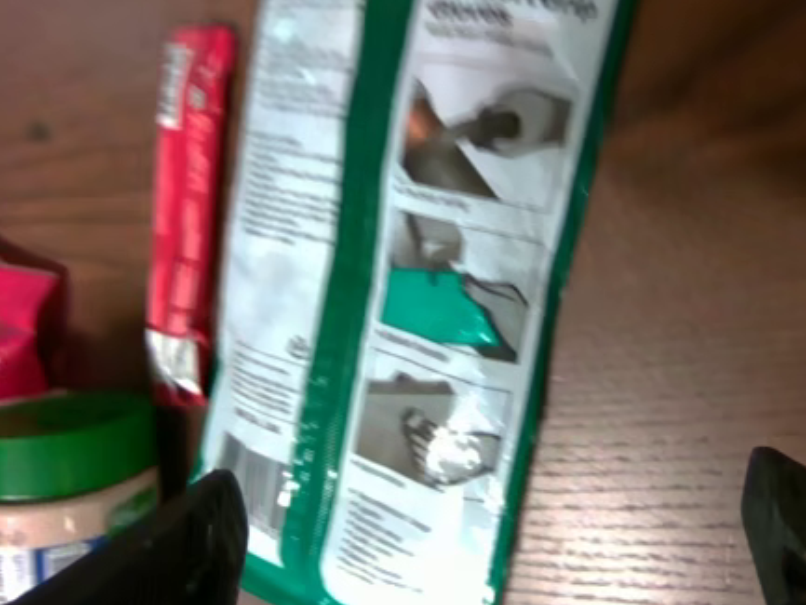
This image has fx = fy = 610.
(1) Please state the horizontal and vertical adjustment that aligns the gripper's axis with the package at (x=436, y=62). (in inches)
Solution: Left 0.5 in, up 2.3 in.
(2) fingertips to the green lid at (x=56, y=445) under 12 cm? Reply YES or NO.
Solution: NO.
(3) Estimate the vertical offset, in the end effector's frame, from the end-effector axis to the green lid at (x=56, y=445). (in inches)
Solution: Down 2.7 in.
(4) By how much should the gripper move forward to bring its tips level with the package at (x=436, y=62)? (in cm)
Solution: 12.9 cm.
